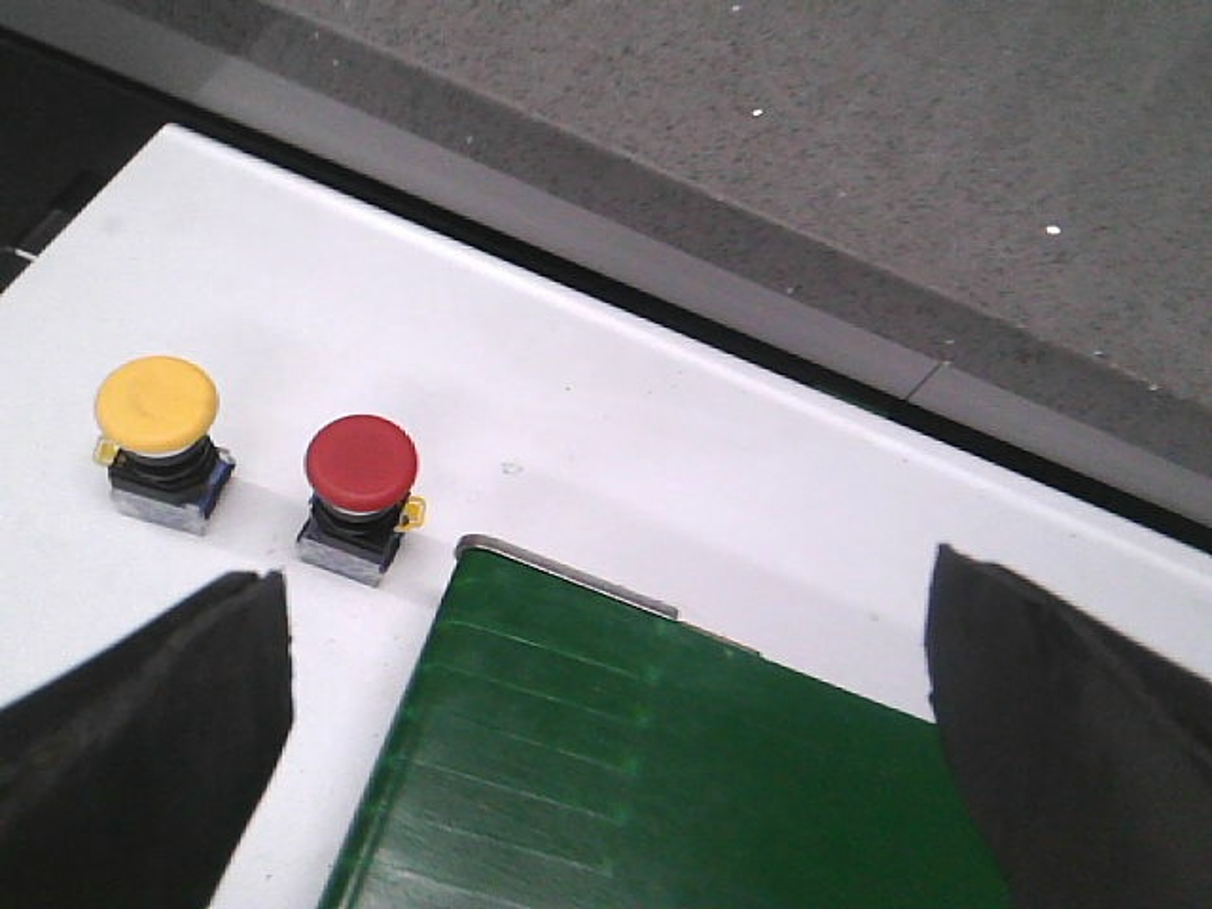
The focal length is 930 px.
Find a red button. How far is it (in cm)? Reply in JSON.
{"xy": [360, 463], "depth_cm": 32.2}
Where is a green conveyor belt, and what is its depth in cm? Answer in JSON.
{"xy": [591, 752], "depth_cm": 29.8}
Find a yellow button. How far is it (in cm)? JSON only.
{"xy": [158, 402], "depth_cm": 31.5}
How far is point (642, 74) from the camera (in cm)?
44.9
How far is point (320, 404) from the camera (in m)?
0.414
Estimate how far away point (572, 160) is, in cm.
42.5
